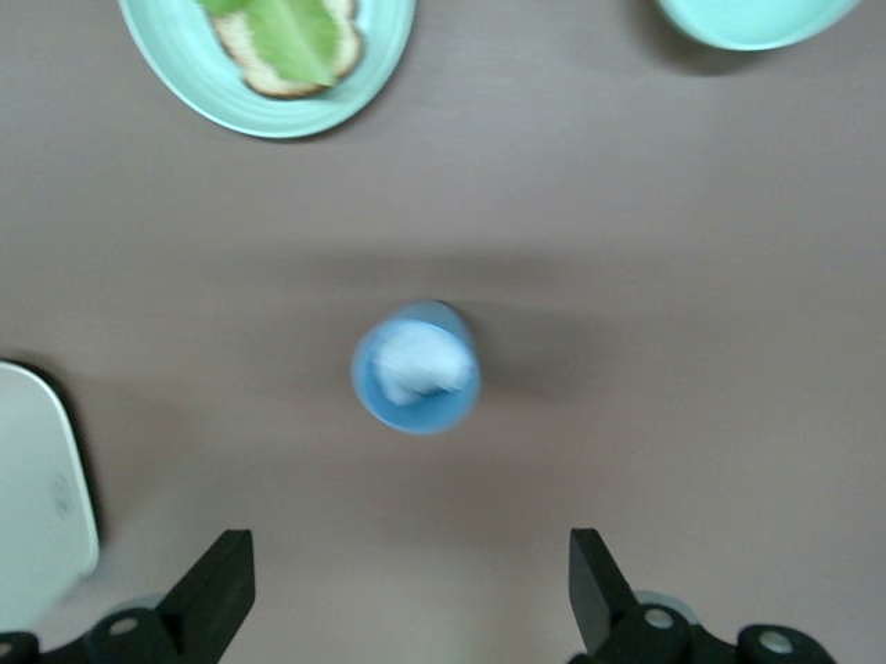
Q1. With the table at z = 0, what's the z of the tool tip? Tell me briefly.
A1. The tips are 287 mm up.

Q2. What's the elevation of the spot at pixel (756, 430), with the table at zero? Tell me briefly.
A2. Its height is 0 mm.

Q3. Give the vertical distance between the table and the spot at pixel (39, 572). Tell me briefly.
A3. It's 74 mm up.

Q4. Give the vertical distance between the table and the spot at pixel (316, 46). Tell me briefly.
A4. It's 32 mm up.

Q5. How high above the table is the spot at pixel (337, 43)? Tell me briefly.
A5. It's 15 mm up.

